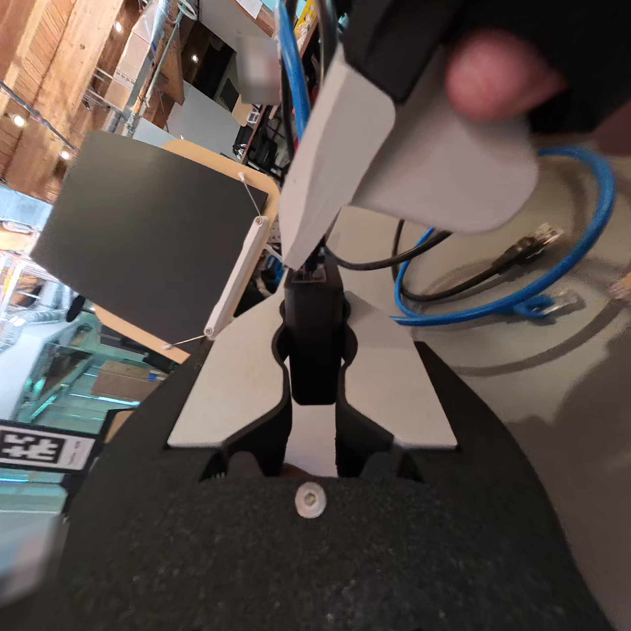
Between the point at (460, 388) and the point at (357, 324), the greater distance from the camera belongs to the point at (357, 324).
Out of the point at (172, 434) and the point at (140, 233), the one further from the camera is the point at (140, 233).
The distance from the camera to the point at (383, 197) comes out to 69 mm.
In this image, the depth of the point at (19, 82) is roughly 3264 mm.
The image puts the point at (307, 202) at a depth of 69 mm.
